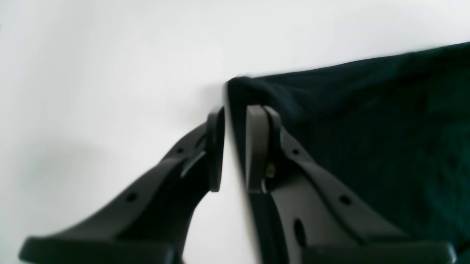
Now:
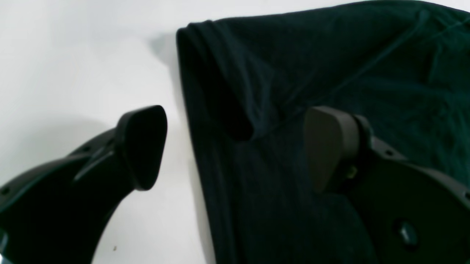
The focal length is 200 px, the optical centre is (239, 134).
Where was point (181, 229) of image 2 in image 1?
[227, 223]
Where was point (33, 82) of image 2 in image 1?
[130, 114]
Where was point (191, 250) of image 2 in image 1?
[234, 240]
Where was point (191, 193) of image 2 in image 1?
[234, 195]
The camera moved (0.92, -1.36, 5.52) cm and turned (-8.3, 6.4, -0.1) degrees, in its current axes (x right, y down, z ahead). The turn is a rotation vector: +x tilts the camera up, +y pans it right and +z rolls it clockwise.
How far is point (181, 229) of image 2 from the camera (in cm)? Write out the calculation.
Same point in image 1: (227, 223)
Lens distortion: small
Without the rotation = (227, 223) rotated by (8.3, -6.4, 0.1) degrees = (205, 191)
Shift in y = 191 - 229 = -38 px
Pixels from centre = 191 - 134 = 57 px
Depth = (focal length * move down - pixels from centre * move ahead) / shift = (200 * (-1.36) - 57 * 5.52) / (-38) = (-272 - 314.64) / (-38) = -586.64 / (-38) = 15.4 cm
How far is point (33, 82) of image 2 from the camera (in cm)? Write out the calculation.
Same point in image 1: (130, 114)
Lens distortion: small
Without the rotation = (130, 114) rotated by (8.3, -6.4, 0.1) degrees = (96, 81)
Shift in x = 96 - 33 = 63 px
Pixels from centre = 96 - 239 = -143 px
Depth = (focal length * move right - pixels from centre * move ahead) / shift = (200 * 0.92 - (-143) * 5.52) / 63 = (184 - (-789.36)) / 63 = 973.36 / 63 = 15.5 cm
